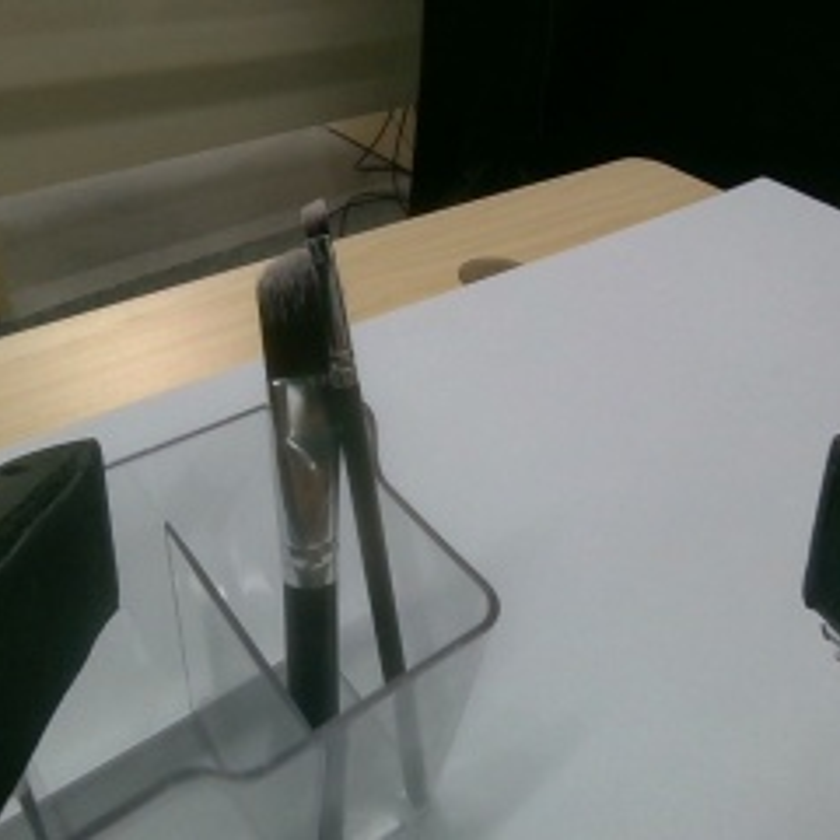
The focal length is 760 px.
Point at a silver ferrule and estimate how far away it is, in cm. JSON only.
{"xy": [306, 446], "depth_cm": 15.4}
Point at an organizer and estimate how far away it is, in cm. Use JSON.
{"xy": [183, 754], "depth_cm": 19.8}
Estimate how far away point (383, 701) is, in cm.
12.8
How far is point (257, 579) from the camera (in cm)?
17.8
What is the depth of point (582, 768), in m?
0.21
